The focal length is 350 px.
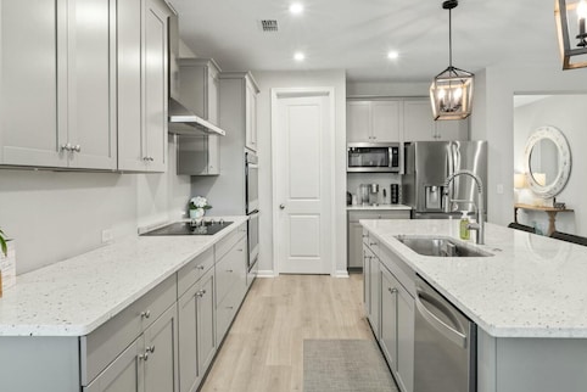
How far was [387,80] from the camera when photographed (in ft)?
16.9

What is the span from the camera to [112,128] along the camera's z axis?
1.69m

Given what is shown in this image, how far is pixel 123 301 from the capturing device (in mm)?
1207

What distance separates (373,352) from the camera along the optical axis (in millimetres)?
2716

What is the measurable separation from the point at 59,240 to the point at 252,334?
1770 mm

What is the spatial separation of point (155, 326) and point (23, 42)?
116cm

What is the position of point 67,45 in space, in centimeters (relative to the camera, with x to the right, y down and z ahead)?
(-88, -59, 132)

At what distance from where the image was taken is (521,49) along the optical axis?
3835mm

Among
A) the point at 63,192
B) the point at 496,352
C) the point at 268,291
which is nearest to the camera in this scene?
the point at 496,352

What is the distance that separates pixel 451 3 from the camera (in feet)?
8.82

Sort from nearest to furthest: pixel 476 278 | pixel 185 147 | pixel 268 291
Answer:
pixel 476 278 < pixel 185 147 < pixel 268 291

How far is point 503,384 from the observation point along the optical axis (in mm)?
1070

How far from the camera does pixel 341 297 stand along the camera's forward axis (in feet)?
12.9

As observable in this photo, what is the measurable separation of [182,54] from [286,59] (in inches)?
47.3

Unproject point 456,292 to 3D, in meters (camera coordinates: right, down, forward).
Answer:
(0.58, 0.34, 1.28)

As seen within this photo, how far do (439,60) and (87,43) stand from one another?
392 centimetres

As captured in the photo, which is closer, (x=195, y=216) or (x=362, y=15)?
(x=362, y=15)

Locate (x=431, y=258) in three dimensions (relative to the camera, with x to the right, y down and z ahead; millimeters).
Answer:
(690, 308, 1785)

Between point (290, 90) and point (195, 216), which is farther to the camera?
point (290, 90)

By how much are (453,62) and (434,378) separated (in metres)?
3.96

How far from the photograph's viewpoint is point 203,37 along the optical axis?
3.39 meters

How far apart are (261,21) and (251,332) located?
272 centimetres

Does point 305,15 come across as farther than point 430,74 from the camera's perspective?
No
